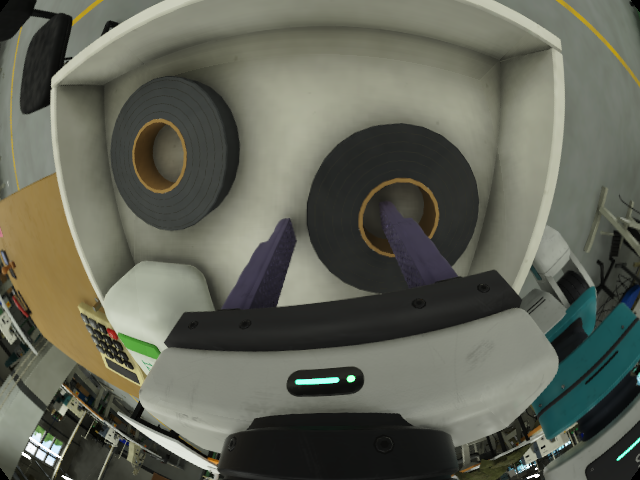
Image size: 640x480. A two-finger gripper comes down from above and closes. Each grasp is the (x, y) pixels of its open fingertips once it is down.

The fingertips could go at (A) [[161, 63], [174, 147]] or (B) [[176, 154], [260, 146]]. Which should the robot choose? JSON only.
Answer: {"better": "B", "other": "blocked"}

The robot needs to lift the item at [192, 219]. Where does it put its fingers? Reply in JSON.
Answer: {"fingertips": [[165, 72], [169, 135]]}

